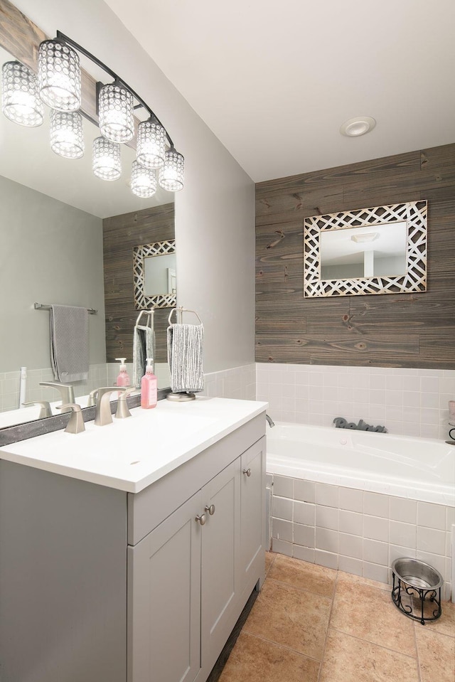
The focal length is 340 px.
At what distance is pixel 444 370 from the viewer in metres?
2.44

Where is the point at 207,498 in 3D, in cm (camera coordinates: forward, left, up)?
(112, 6, -52)

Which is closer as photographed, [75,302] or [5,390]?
[5,390]

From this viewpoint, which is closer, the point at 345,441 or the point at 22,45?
the point at 22,45

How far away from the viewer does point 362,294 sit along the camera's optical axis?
8.67ft

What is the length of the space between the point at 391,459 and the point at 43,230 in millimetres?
2440

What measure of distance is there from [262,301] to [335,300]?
2.05 feet

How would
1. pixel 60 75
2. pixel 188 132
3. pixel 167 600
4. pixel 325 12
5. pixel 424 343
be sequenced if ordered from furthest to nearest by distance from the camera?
1. pixel 424 343
2. pixel 188 132
3. pixel 325 12
4. pixel 60 75
5. pixel 167 600

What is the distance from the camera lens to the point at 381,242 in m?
2.57

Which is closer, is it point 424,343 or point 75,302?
point 75,302

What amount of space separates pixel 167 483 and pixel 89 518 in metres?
0.20

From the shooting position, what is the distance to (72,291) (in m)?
1.30

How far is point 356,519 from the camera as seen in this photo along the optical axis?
1.77 meters

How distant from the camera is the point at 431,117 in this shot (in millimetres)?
2098

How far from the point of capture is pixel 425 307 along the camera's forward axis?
2482 mm

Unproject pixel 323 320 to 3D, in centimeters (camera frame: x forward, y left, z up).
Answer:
(279, -78, 17)

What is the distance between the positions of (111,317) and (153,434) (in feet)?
1.78

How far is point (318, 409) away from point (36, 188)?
7.94 feet

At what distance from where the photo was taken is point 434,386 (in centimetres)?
246

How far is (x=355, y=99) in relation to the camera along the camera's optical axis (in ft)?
6.35

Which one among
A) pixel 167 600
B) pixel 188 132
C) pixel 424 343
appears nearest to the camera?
pixel 167 600

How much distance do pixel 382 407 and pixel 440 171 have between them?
5.73ft

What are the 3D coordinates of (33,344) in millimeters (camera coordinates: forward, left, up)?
(1139, 647, -12)
